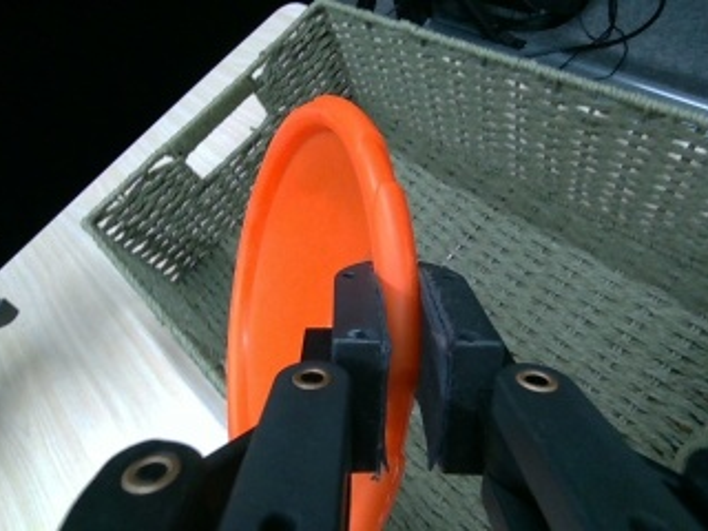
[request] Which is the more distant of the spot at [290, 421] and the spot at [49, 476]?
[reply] the spot at [49, 476]
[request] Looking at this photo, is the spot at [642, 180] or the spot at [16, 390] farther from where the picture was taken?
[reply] the spot at [16, 390]
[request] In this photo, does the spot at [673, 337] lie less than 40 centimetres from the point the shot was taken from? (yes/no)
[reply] yes
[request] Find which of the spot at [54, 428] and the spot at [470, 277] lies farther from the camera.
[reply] the spot at [54, 428]
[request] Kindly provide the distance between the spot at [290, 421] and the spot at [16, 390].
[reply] 52.4 centimetres
